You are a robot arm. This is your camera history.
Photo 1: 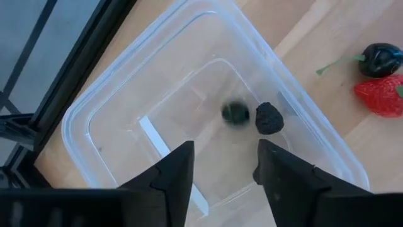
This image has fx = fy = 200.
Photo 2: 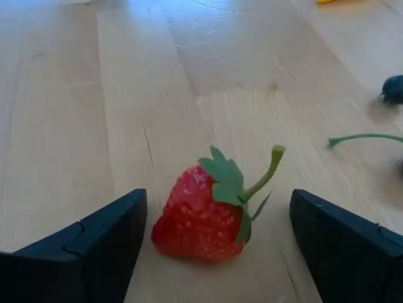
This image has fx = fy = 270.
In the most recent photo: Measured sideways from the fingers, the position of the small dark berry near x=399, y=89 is 9.3 cm right.
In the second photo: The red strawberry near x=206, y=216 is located 2.0 cm from the end effector's fingertips.
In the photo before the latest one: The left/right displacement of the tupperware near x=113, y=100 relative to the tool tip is 11.3 cm left.
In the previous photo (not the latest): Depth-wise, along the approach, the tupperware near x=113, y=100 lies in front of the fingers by 12.7 cm.
